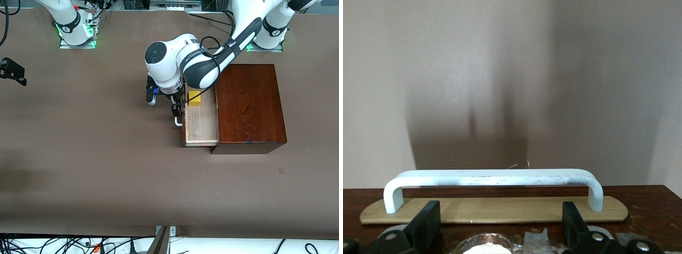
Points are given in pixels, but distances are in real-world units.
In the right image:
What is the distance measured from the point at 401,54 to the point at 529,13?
6.72 inches

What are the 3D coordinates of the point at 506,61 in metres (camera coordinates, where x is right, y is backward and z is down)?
(-0.010, -0.264, -0.088)

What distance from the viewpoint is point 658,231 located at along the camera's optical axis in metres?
0.149

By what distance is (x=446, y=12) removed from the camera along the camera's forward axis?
24.6 centimetres

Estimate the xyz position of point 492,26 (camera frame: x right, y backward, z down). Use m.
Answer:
(-0.027, -0.251, -0.126)

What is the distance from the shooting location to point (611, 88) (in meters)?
0.273

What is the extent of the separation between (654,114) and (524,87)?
7.30 inches

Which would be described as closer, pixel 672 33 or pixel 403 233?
pixel 403 233

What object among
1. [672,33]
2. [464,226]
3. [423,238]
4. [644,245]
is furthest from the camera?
[672,33]

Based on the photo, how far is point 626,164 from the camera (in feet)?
1.017

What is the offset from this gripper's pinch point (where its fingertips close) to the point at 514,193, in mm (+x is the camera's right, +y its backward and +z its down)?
(11, -23, -4)

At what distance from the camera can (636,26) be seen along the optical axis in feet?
0.815

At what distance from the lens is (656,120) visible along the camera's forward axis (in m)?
0.287

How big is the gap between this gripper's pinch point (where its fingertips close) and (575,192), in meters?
0.071

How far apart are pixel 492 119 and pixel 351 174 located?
243 millimetres

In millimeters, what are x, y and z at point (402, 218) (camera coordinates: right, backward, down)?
(-84, -153, 68)

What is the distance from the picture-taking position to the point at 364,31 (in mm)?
255

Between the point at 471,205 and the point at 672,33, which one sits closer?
the point at 471,205

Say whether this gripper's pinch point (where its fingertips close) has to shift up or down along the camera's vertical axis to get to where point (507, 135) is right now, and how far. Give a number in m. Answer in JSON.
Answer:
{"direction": "up", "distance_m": 0.054}

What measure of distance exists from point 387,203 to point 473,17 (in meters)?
0.219

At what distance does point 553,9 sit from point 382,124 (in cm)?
28.0

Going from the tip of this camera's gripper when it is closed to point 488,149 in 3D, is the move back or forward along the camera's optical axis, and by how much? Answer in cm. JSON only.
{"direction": "forward", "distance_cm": 14.1}

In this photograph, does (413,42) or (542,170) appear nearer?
(542,170)

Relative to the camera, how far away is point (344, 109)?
0.946 feet

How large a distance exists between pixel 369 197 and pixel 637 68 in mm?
334

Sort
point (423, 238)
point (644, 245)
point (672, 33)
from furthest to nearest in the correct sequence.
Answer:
point (672, 33) > point (423, 238) > point (644, 245)

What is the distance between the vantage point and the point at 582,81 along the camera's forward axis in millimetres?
271
